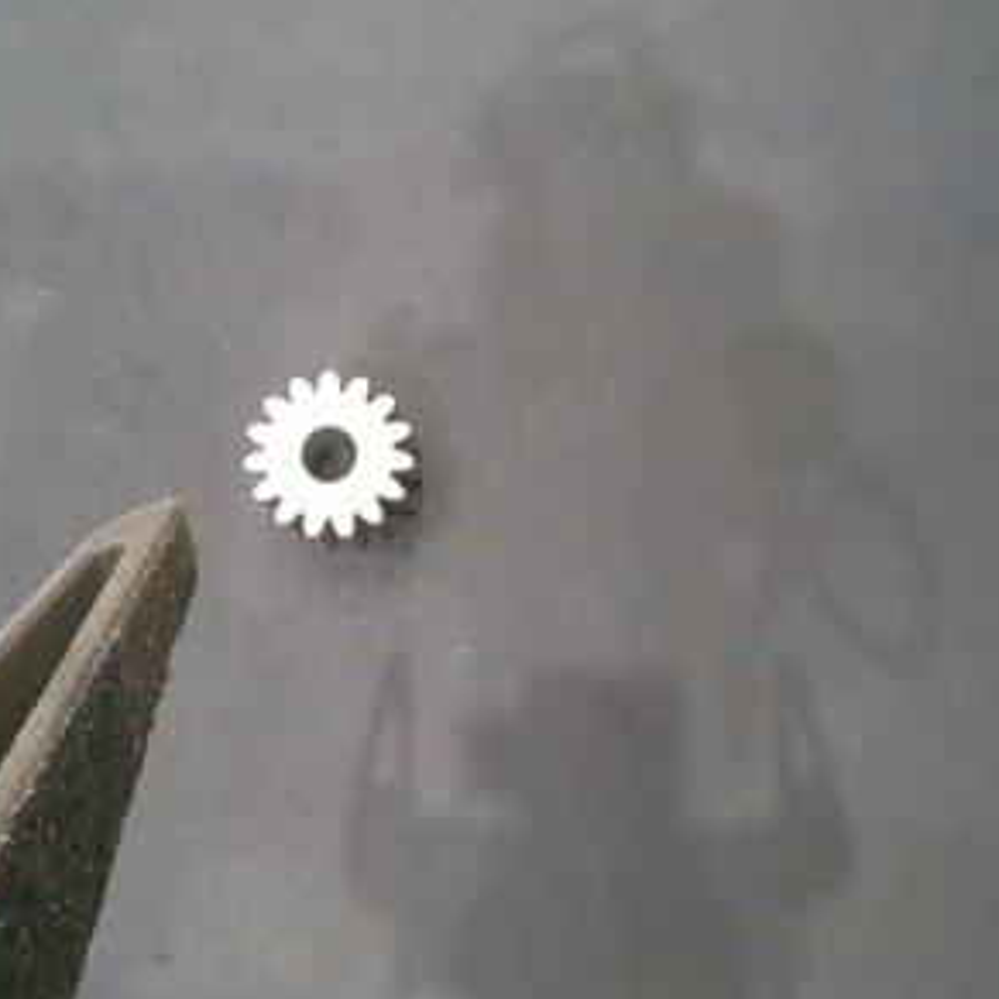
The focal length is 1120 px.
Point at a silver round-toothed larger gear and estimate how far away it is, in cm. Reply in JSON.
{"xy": [334, 461], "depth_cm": 29.5}
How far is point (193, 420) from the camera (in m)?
0.306
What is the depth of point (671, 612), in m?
0.301
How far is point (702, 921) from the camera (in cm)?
29.5
